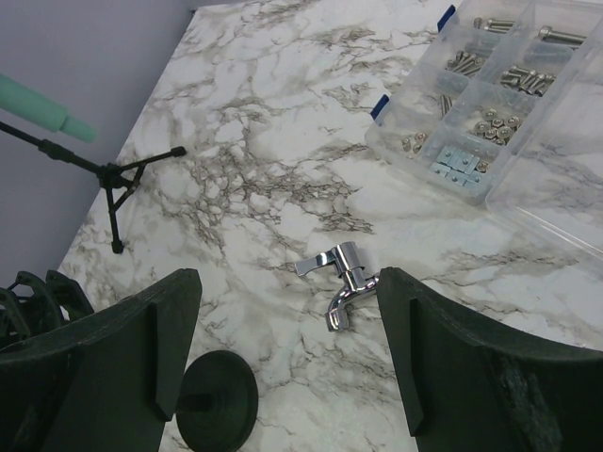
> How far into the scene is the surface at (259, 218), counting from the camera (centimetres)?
around 47.6 centimetres
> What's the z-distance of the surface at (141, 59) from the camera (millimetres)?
around 734 millimetres
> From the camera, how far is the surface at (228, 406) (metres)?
around 0.391 metres
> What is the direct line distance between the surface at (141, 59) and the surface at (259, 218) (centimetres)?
around 49.4 centimetres
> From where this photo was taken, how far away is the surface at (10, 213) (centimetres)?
around 63.2 centimetres
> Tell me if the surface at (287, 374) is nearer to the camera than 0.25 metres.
no
